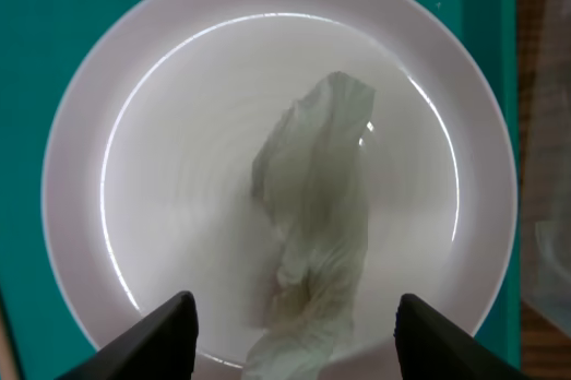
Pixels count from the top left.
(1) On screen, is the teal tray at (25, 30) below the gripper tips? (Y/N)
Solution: N.
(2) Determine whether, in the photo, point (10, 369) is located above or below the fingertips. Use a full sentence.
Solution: In the photo, point (10, 369) is below the fingertips.
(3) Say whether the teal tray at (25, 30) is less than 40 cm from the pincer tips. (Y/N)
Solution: Y
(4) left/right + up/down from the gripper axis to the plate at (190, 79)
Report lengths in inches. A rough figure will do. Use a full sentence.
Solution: The in-plane displacement from the gripper axis to the plate at (190, 79) amounts to 2 in to the left and 2 in up.
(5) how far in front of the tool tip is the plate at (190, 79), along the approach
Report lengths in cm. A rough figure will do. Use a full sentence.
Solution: The axial distance from the jaws to the plate at (190, 79) is 8 cm.
